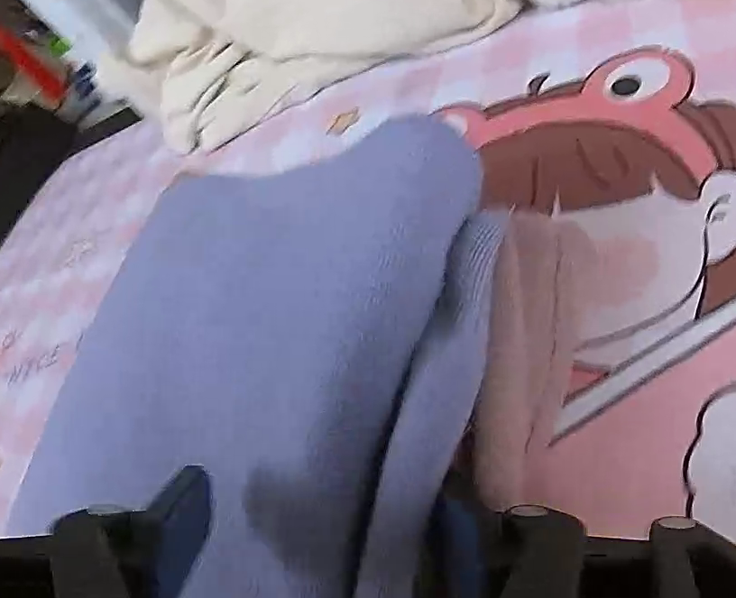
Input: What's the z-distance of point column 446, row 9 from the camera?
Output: The depth is 13.1 inches.
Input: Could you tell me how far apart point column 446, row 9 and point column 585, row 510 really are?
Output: Approximately 10.5 inches.
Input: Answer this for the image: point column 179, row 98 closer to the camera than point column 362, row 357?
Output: no
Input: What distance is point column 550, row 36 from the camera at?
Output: Looks like 12.0 inches.
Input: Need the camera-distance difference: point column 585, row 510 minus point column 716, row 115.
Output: That's about -2.1 inches.
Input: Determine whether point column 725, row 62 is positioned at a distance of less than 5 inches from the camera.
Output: no
